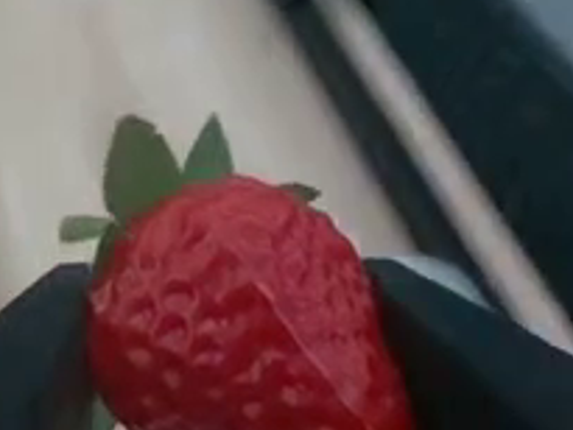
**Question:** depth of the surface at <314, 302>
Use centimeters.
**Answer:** 9.0 cm

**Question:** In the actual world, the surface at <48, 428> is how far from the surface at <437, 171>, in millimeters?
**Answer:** 409 mm

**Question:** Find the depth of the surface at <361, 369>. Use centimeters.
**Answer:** 9.0 cm

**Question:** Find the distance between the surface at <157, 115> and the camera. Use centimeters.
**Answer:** 49.7 cm

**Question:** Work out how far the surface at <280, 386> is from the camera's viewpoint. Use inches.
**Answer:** 3.4 in

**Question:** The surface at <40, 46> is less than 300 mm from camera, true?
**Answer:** no

